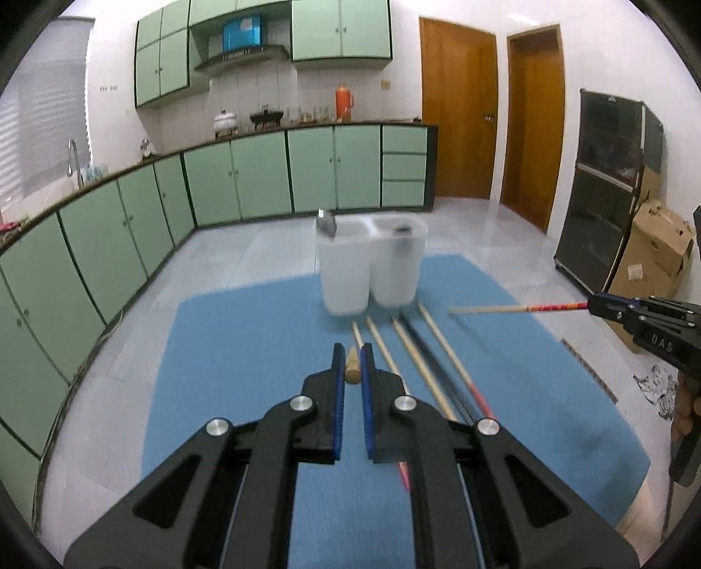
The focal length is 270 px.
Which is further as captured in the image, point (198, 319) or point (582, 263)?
point (582, 263)

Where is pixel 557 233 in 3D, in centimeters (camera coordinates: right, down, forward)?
(179.4, -47.7, 182.7)

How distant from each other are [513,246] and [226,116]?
2.61 meters

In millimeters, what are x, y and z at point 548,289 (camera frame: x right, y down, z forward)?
(1155, 12, 1284)

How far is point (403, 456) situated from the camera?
0.217 feet

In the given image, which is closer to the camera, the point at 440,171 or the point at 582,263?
the point at 582,263

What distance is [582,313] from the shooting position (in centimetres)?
108.9

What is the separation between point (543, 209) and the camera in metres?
2.09

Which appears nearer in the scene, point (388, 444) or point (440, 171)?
point (388, 444)

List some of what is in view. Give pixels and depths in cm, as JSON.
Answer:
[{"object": "plain wooden chopstick", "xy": [352, 371], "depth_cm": 11.2}]

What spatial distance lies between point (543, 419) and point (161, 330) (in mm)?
1471

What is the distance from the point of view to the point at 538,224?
6.929ft

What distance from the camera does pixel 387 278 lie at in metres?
0.38

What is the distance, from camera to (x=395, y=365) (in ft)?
1.04

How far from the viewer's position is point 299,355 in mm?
334

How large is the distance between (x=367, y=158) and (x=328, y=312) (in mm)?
1906

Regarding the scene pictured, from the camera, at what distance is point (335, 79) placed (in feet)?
6.53

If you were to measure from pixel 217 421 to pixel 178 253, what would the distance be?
222.1 cm
